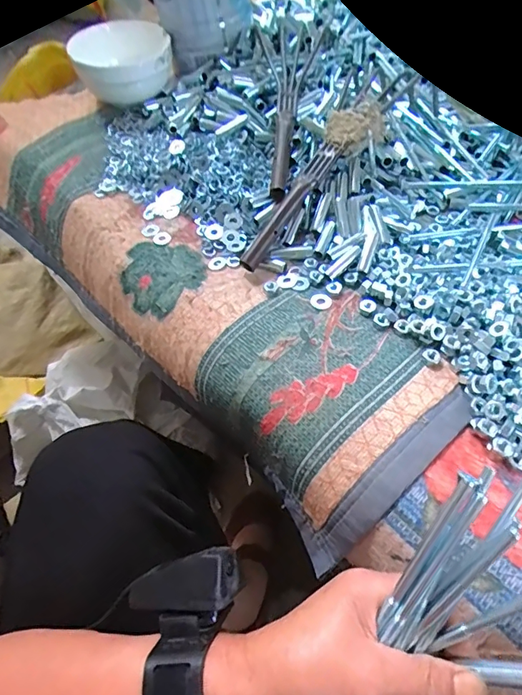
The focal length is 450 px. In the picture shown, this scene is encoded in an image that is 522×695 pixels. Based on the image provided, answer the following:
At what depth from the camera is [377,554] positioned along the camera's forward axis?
1.029 feet

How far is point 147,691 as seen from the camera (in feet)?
0.792

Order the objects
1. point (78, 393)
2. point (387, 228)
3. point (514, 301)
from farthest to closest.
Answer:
1. point (78, 393)
2. point (387, 228)
3. point (514, 301)

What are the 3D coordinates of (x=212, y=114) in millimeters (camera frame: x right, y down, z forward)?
(-59, -284, 548)

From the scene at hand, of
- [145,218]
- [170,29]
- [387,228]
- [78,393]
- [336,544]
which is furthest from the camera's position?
[78,393]

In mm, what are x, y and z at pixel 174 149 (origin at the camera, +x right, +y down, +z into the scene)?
(-101, -231, 526)

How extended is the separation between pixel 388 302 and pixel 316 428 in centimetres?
13.7

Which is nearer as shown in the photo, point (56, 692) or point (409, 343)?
point (56, 692)

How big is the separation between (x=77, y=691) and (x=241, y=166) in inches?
18.41

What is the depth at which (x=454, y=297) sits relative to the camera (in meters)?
0.386

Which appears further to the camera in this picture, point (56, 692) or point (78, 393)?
point (78, 393)

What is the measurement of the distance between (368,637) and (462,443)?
0.157m

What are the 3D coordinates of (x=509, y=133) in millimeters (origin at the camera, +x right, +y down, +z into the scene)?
(277, -239, 504)

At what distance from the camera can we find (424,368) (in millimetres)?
367

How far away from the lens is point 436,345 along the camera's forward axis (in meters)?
0.374

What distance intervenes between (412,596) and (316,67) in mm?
570

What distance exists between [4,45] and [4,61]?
0.547 feet

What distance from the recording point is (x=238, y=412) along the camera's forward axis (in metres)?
0.378

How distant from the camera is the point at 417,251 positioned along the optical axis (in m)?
0.432

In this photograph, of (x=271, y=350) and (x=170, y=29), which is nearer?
(x=271, y=350)

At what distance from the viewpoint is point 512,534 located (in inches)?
8.53

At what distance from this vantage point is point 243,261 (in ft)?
1.374

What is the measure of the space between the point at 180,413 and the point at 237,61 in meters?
0.530
